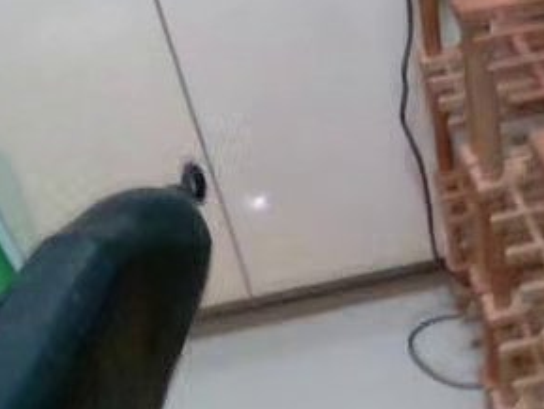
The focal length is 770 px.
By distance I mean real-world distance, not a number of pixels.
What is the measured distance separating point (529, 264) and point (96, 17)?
1.779 feet

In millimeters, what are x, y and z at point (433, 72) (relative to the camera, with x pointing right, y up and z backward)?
(191, 155, -882)

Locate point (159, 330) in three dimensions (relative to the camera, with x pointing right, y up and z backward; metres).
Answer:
(-0.012, -0.014, -0.089)

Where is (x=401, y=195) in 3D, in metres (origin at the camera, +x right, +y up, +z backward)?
(0.177, 0.012, -1.031)

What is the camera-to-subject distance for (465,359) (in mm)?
1058

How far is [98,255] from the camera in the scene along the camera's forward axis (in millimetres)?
78

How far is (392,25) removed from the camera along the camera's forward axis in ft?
2.885

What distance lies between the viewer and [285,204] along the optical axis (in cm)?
103.4

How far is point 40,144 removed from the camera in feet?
3.183

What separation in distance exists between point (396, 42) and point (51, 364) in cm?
86.7

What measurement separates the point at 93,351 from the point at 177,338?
2.7 cm

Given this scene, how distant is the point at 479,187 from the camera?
0.695 meters

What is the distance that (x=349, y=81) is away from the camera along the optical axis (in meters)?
0.924

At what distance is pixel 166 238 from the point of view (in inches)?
3.55

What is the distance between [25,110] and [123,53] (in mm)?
140

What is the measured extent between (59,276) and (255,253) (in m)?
1.011

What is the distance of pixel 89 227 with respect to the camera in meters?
0.084

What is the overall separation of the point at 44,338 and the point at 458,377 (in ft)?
3.385
